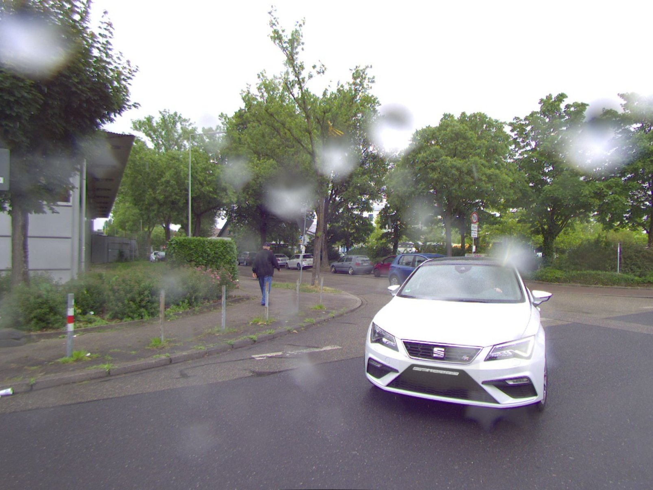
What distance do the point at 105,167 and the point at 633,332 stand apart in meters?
19.9

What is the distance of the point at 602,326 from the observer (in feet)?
26.7

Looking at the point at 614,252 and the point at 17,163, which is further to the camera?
the point at 614,252

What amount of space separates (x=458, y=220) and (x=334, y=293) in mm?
18192

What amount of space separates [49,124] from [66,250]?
6731mm

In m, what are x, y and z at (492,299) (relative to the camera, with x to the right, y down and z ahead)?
(1.83, 0.59, 4.43)

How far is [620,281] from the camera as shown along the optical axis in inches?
751

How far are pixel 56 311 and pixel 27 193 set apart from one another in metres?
2.55

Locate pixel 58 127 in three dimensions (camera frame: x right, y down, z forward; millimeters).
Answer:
(-5794, -2440, 8750)

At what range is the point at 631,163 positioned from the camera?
20.0m

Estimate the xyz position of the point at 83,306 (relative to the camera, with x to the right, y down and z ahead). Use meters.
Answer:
(-5.03, 1.22, 8.32)

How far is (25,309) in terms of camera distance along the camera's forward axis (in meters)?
6.99

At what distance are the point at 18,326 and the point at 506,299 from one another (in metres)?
7.78

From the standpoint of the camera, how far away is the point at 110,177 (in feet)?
68.0

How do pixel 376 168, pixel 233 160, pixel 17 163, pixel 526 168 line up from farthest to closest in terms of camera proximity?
pixel 376 168 → pixel 233 160 → pixel 526 168 → pixel 17 163

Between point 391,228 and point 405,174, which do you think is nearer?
point 405,174

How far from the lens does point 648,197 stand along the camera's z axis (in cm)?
2311

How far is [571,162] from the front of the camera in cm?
2153

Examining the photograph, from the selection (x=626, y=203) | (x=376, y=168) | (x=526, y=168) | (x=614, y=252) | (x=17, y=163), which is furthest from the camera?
(x=376, y=168)

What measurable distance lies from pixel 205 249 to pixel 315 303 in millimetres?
6157

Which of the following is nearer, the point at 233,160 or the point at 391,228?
the point at 233,160

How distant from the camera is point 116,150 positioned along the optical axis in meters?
15.2

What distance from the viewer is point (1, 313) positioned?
7.00 m
